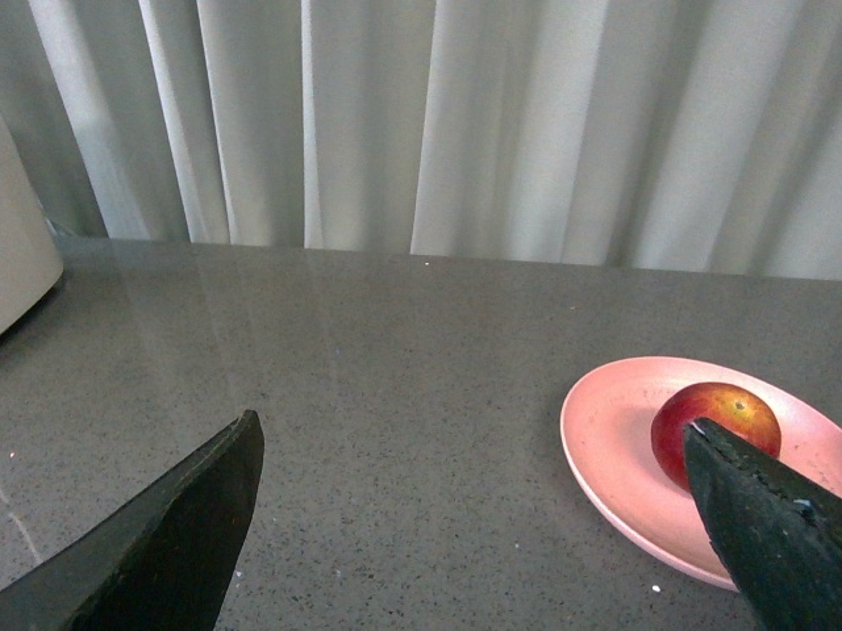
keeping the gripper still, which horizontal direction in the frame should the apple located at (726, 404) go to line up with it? left
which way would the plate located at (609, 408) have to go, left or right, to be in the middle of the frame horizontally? left
